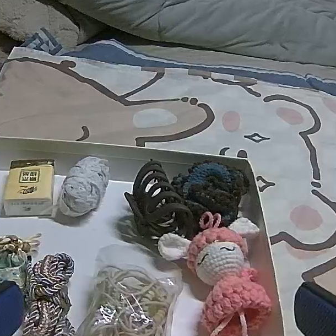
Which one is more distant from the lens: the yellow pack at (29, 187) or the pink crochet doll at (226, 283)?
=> the yellow pack
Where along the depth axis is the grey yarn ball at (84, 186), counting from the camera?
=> around 42.7 cm
